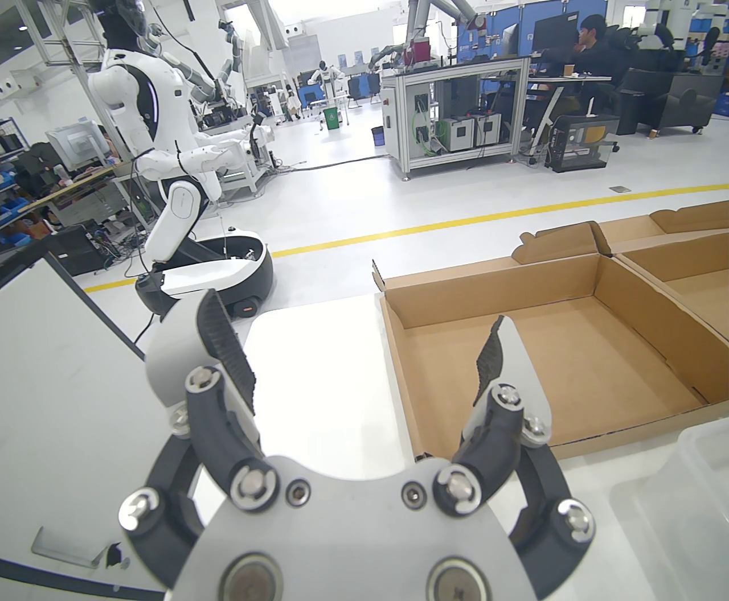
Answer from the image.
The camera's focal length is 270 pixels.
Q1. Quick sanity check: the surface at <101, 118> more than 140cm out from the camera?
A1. Yes

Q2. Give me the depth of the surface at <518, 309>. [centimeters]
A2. About 39.4cm

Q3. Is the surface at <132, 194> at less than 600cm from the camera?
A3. Yes

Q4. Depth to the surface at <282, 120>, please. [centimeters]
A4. About 584.2cm

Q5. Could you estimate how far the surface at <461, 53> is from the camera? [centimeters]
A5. About 277.3cm

